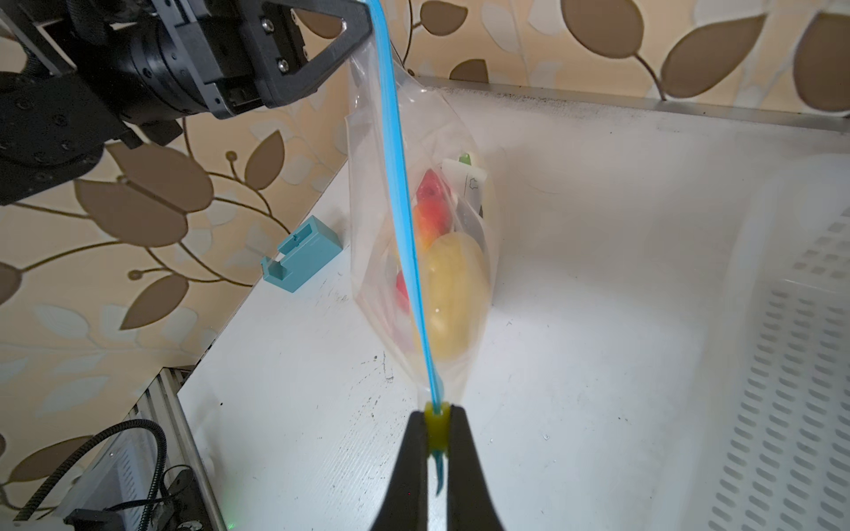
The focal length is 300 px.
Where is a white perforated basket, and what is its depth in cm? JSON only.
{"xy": [782, 367], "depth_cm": 23.3}
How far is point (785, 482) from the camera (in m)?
0.21
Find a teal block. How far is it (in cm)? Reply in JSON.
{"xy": [301, 255], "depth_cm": 46.5}
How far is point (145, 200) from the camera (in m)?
0.46
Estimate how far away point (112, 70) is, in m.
0.20
